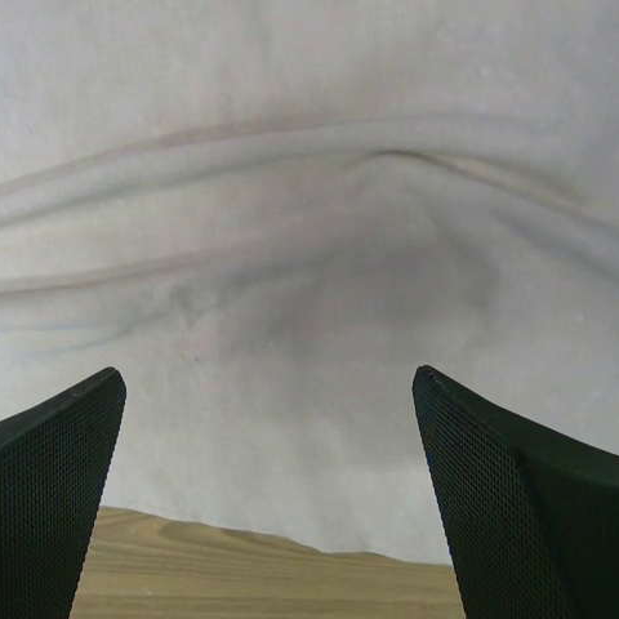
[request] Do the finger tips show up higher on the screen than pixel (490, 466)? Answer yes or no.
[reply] yes
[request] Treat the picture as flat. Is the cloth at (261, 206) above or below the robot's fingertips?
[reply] above
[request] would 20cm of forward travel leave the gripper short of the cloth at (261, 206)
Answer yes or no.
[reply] no
